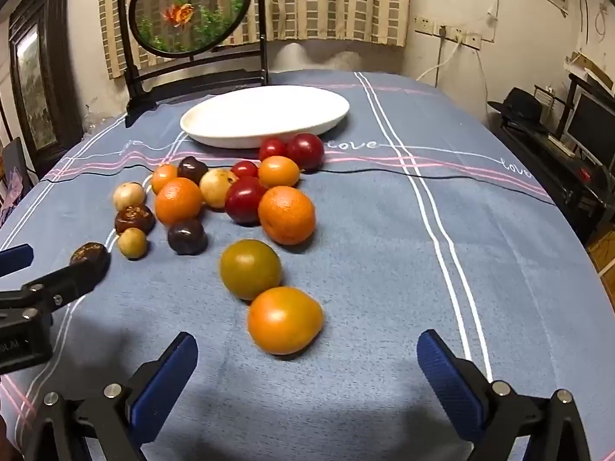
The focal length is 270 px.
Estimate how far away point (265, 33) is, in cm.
41.1
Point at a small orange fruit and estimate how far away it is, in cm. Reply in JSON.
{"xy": [286, 212], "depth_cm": 17.9}
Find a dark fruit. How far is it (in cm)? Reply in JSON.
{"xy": [188, 238], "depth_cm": 19.0}
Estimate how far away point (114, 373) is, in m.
0.13
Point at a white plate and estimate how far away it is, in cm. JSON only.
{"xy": [234, 119], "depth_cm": 38.0}
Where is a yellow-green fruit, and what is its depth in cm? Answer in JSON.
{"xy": [250, 267], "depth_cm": 15.3}
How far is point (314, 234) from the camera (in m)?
0.21
